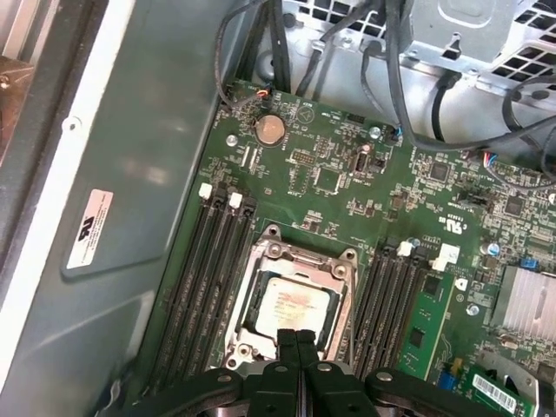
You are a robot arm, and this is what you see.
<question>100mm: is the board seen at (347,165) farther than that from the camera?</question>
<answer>yes</answer>
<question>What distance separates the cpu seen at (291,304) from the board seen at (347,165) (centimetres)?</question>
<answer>10.3cm</answer>
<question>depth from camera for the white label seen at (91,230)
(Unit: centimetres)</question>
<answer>13.0cm</answer>
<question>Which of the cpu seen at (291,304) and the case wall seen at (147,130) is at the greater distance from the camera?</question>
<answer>the cpu</answer>
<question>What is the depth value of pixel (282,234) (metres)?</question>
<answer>0.239m</answer>
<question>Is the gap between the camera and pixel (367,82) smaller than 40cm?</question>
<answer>yes</answer>
